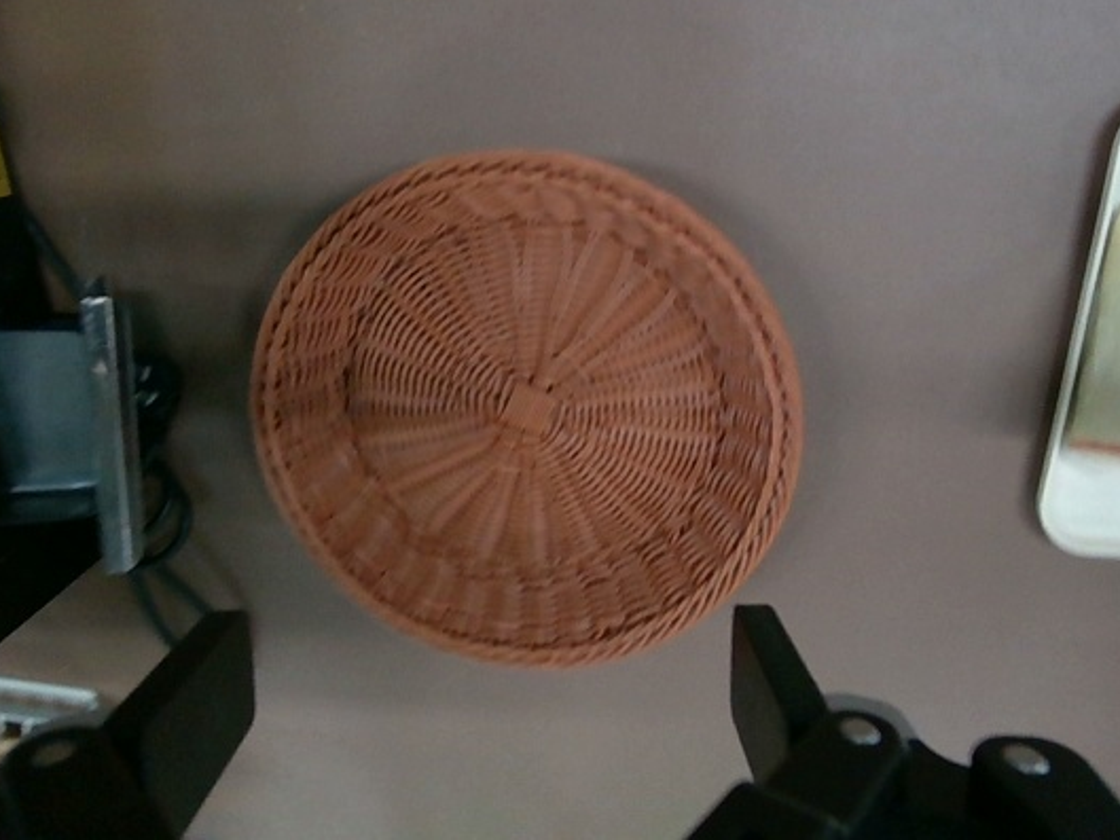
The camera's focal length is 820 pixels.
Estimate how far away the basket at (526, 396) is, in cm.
43.4
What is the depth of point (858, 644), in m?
0.521
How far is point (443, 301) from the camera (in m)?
0.459
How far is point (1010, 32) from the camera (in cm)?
41.1
